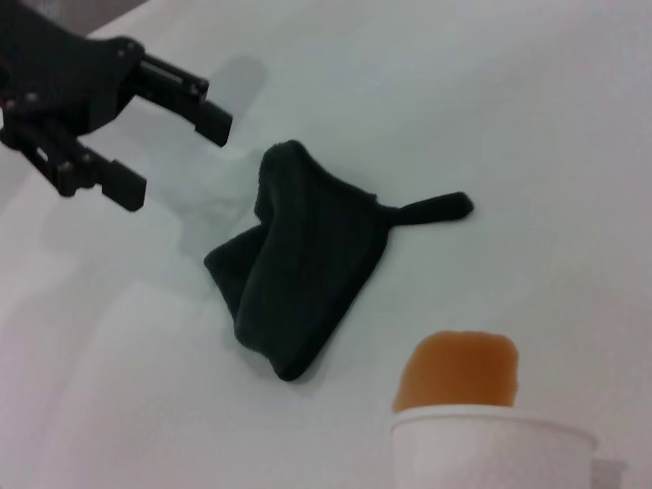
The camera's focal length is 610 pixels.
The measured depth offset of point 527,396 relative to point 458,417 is 0.061 metres.
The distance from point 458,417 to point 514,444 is 0.018 metres.
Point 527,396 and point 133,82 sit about 0.253 metres from each other.
